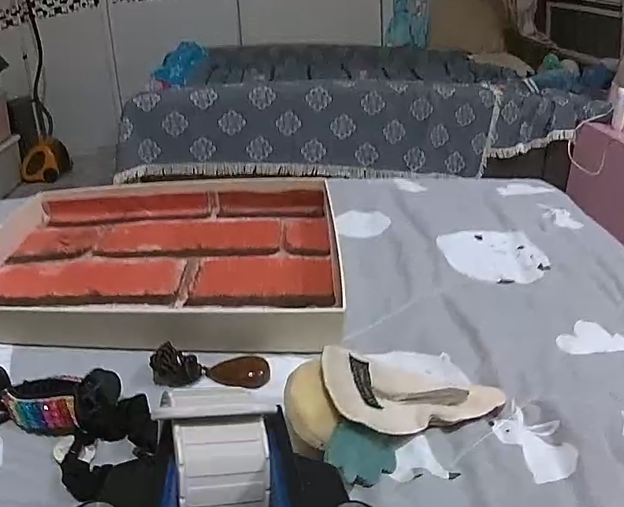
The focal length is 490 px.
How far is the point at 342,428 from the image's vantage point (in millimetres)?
220

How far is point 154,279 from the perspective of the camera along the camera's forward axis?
1.286 feet

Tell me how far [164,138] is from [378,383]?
1.381m

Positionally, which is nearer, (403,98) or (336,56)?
(403,98)

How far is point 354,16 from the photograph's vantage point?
321.1 centimetres

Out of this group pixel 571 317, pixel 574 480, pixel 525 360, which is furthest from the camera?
pixel 571 317

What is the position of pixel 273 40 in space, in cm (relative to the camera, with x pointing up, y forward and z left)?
(151.5, 322.6, 22.0)

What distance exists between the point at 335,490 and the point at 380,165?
159.6cm

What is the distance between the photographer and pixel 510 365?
0.985ft

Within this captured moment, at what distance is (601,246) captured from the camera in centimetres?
44.5

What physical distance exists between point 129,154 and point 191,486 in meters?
1.531

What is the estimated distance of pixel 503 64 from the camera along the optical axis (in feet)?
9.337

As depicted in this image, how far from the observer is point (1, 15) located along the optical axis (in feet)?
8.968

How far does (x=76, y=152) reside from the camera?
329.9 cm

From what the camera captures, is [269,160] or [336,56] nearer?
[269,160]

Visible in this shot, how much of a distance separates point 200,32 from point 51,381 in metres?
3.355

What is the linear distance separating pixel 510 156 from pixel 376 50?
1.797 m

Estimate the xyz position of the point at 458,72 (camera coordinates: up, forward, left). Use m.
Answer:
(1.043, 2.593, -0.872)

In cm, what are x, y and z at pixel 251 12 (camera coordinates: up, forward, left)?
(169.6, 311.2, 35.0)

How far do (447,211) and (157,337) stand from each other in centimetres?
33.4

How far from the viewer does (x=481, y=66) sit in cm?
272.4

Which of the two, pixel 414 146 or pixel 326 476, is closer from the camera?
pixel 326 476

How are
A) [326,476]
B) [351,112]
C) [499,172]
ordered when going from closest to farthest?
[326,476], [351,112], [499,172]
